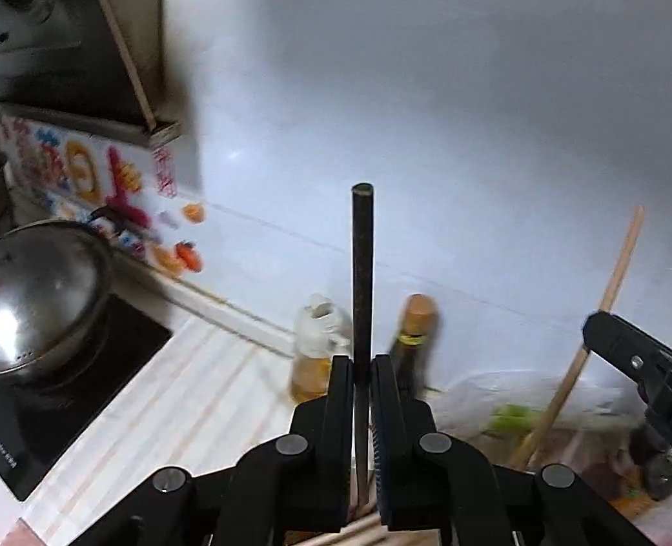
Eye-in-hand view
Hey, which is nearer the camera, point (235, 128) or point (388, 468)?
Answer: Looking at point (235, 128) and point (388, 468), the camera sits closer to point (388, 468).
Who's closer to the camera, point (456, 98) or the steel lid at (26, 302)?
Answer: Of point (456, 98) and the steel lid at (26, 302), the one in front from the camera's view is point (456, 98).
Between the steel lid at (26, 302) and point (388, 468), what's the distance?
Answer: The 3D distance between the steel lid at (26, 302) and point (388, 468) comes to 22.1 inches.
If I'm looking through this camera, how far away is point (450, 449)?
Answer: From the lens, point (450, 449) is about 3.0 inches away.
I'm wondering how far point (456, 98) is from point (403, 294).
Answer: Taking depth into account, point (403, 294) and point (456, 98) are 9.3 inches apart.
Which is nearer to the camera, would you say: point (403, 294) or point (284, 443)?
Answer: Between point (403, 294) and point (284, 443), the one more in the foreground is point (284, 443).
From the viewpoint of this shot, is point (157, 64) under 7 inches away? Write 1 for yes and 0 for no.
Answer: 0
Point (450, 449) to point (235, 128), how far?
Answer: The 3D distance between point (450, 449) and point (235, 128) comes to 16.9 inches.
